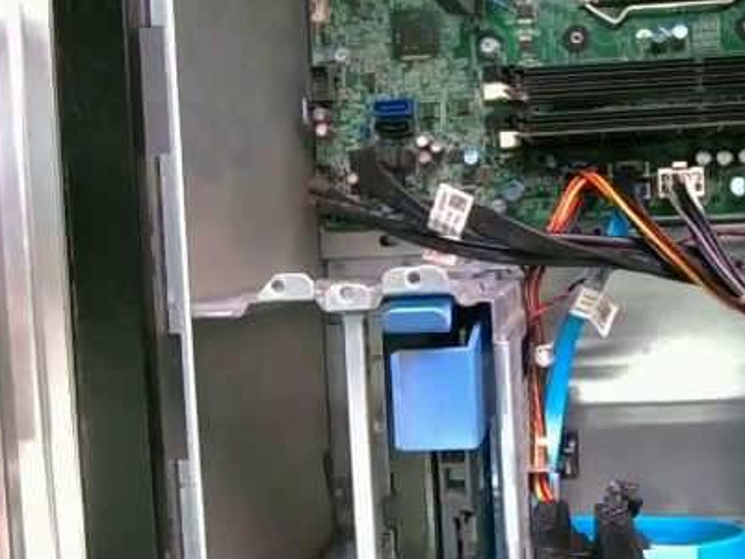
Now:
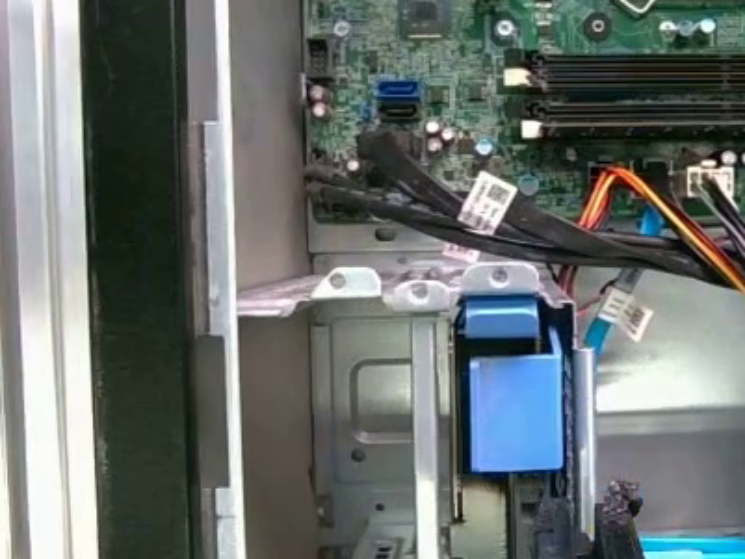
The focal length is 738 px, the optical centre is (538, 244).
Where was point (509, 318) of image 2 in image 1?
[423, 315]
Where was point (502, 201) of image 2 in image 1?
[462, 209]
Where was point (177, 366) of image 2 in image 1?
[140, 359]
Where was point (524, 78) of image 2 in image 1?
[503, 92]
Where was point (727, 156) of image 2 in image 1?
[702, 157]
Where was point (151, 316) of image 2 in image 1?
[118, 318]
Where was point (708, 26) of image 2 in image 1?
[682, 32]
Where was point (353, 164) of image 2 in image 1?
[353, 177]
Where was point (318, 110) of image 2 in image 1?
[320, 130]
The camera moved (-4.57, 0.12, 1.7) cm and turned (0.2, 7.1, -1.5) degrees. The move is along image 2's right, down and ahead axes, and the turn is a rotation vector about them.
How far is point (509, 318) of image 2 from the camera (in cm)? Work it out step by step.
Same point in image 1: (423, 315)
Lens distortion: small
Without the rotation = (423, 315) rotated by (-0.2, -7.1, 1.5) degrees = (325, 315)
Parallax in x = 325 - 509 = -184 px
Pixels from centre = 325 - 538 = -213 px
Depth = (focal length * move right - pixels from centre * move ahead) / parallax = (738 * (-4.57) - (-213) * 1.7) / (-184) = (-3372.66 - (-362.1)) / (-184) = -3010.56 / (-184) = 16.4 cm
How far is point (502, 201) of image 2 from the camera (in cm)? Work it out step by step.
Same point in image 1: (462, 209)
Lens distortion: small
Without the rotation = (462, 209) rotated by (-0.2, -7.1, 1.5) degrees = (369, 208)
Parallax in x = 369 - 502 = -133 px
Pixels from centre = 369 - 538 = -169 px
Depth = (focal length * move right - pixels from centre * move ahead) / parallax = (738 * (-4.57) - (-169) * 1.7) / (-133) = (-3372.66 - (-287.3)) / (-133) = -3085.36 / (-133) = 23.2 cm
